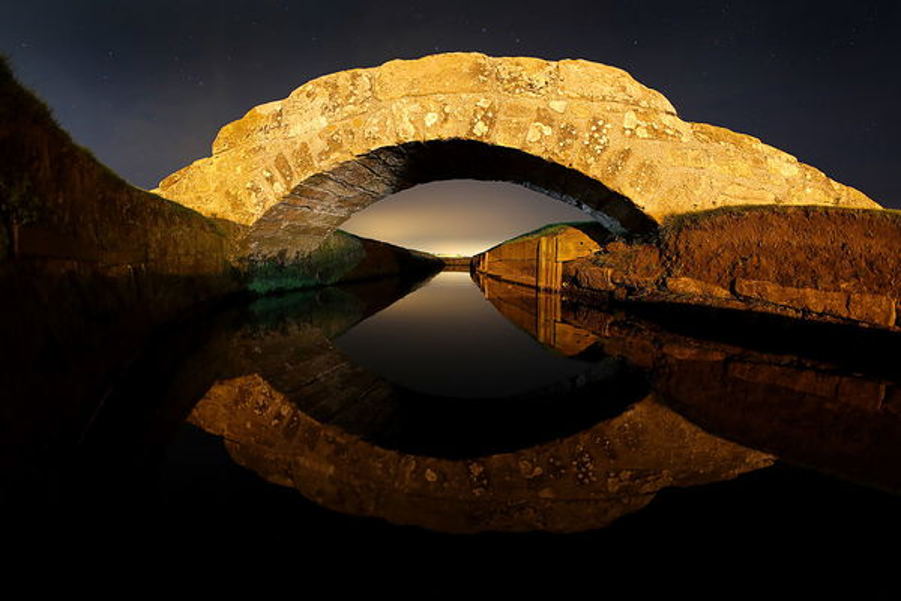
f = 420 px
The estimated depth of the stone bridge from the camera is 4.69 m.
